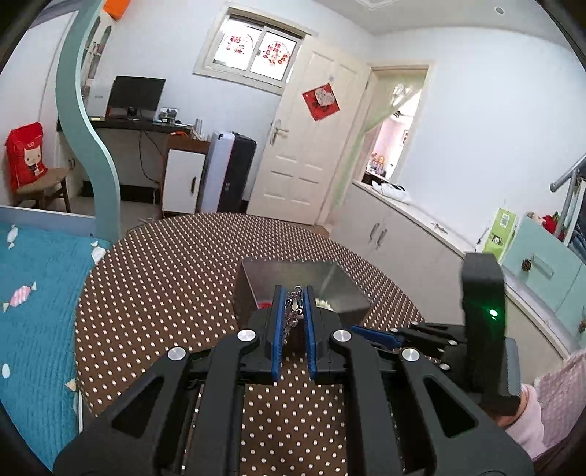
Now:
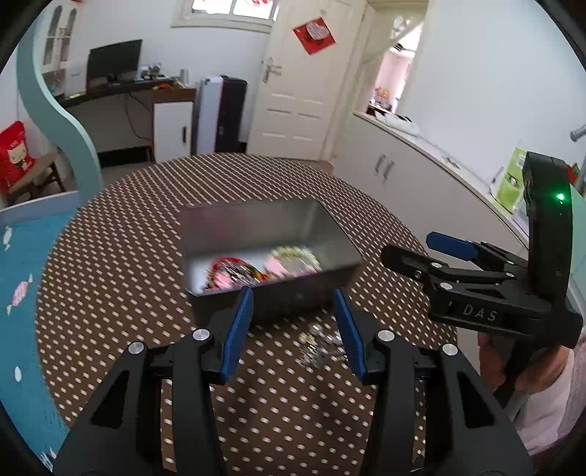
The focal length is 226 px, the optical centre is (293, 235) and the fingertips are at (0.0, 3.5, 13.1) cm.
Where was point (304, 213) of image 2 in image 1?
[323, 274]
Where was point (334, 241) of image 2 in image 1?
[347, 295]
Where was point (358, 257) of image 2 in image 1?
[367, 304]
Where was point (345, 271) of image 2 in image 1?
[357, 313]
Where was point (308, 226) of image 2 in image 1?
[326, 285]
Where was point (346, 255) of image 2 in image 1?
[356, 304]
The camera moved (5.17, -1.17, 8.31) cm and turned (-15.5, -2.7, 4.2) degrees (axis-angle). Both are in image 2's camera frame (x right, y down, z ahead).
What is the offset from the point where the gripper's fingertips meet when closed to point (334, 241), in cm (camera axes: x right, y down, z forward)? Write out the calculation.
In image 1: (347, 295)
Lens distortion: too large to triangulate
Estimated depth ≈ 22.5 cm
Right of the camera ≈ 4.2 cm
Down from the camera ≈ 0.5 cm
From the fingertips = (right, down, depth) - fingertips = (4.2, 0.5, 22.5) - (0.0, 3.5, 13.1) = (4.2, -3.0, 9.4) cm
Between the fingers? no
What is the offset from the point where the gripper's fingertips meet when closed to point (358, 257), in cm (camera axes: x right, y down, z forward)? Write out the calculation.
In image 1: (367, 304)
Lens distortion: too large to triangulate
Estimated depth ≈ 19.4 cm
Right of the camera ≈ 5.8 cm
Down from the camera ≈ 2.0 cm
From the fingertips = (right, down, depth) - fingertips = (5.8, 2.0, 19.4) - (0.0, 3.5, 13.1) = (5.8, -1.5, 6.3) cm
Between the fingers? no
